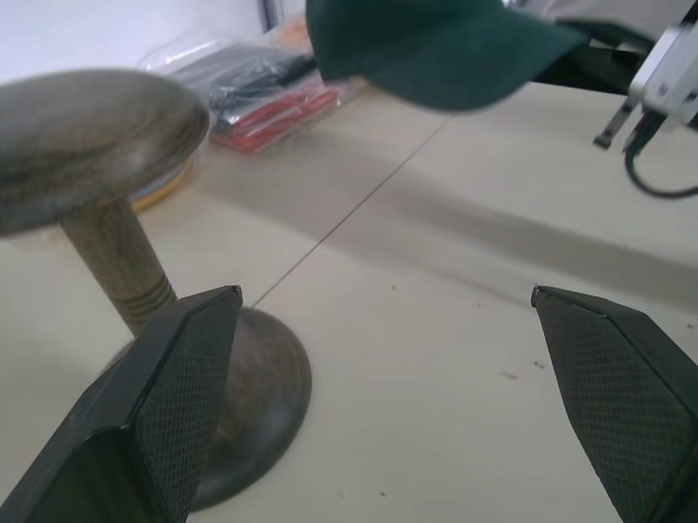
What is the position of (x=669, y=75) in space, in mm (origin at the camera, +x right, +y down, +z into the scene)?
(171, -100, 229)

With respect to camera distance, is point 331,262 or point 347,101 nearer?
point 331,262

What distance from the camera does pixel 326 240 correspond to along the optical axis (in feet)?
1.330

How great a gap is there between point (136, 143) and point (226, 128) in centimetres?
41.6

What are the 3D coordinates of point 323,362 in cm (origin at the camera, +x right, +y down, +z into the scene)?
(-1.8, 7.2, 31.0)

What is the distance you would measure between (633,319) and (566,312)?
0.61 inches

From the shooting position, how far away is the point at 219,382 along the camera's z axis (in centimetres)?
8.4

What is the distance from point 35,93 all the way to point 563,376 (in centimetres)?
20.5

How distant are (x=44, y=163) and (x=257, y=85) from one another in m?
0.462

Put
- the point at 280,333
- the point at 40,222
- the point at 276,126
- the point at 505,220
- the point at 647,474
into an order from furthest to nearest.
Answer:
the point at 276,126, the point at 505,220, the point at 280,333, the point at 40,222, the point at 647,474

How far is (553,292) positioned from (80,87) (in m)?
0.187

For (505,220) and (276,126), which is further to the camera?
(276,126)

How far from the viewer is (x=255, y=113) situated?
535mm

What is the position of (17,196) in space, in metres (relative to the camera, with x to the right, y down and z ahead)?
(-0.098, -0.020, 0.127)

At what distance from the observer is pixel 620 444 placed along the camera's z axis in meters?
0.071

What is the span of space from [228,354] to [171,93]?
0.442 feet

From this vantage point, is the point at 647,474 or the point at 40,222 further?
the point at 40,222

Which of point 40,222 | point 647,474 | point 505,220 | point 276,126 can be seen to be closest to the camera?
point 647,474

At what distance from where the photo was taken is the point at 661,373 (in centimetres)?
6.2

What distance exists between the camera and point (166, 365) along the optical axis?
6.5 cm

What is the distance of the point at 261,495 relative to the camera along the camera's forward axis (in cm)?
24.6

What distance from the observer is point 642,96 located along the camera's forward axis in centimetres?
24.0

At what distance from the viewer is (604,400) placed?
0.075m
